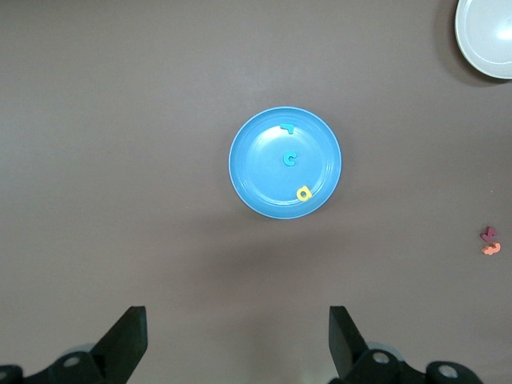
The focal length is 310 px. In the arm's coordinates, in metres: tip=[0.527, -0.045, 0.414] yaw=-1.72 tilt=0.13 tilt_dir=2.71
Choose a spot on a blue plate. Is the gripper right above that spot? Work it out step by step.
Blue plate: at (248, 184)
Where the gripper would land: (260, 181)
Gap right in the image: about -0.023 m
Gap up in the image: about -0.003 m
Image right, in the arm's axes = (cos(yaw), sin(yaw)) = (cos(-1.72), sin(-1.72)) = (-0.149, -0.989)
Image up, in the arm's axes = (-sin(yaw), cos(yaw)) = (0.989, -0.149)
Move = gap right * image right + gap up * image up = -0.023 * (-0.149, -0.989) + (-0.003) * (0.989, -0.149) = (0.000, 0.023) m
Goal = tip + move = (0.527, -0.045) + (0.000, 0.023) = (0.527, -0.022) m
Distance to move = sqrt(0.000^2 + 0.023^2) = 0.023 m
Lined up (within 0.02 m)? 0.023 >= 0.02, so no
